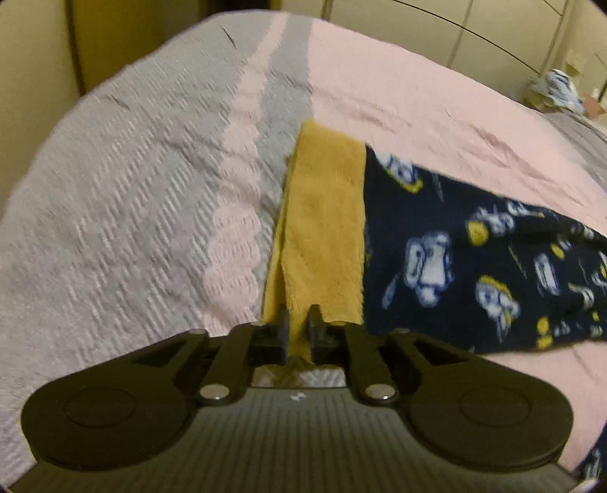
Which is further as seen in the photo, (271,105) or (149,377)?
(271,105)

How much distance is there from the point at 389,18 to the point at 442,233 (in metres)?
1.664

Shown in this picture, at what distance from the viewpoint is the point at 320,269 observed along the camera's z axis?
161 mm

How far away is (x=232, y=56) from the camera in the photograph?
368 millimetres

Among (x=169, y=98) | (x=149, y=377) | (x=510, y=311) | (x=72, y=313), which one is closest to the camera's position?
(x=149, y=377)

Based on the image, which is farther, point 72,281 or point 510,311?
point 510,311

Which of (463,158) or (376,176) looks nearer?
(376,176)

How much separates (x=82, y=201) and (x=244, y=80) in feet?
0.839

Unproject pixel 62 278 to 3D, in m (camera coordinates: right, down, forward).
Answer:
(-0.148, 0.021, 0.128)

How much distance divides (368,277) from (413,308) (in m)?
0.037

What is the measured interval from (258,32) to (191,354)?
2.030 ft

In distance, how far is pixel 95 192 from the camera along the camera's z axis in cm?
17.5

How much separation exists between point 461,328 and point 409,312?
0.045 meters

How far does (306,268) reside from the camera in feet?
0.523

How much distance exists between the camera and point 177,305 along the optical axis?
141 mm

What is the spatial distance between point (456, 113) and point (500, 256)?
1.019 ft

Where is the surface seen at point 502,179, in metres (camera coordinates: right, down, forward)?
(0.279, -0.090, 0.301)

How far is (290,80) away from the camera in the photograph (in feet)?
1.106

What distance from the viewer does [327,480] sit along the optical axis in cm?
3.4

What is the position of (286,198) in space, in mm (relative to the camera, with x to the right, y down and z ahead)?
(-9, -32, 193)

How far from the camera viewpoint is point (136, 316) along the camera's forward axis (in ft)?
0.427

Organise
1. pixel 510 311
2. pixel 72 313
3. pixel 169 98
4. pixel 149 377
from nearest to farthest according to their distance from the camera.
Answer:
1. pixel 149 377
2. pixel 72 313
3. pixel 510 311
4. pixel 169 98

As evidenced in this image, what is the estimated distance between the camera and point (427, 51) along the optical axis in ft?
4.231
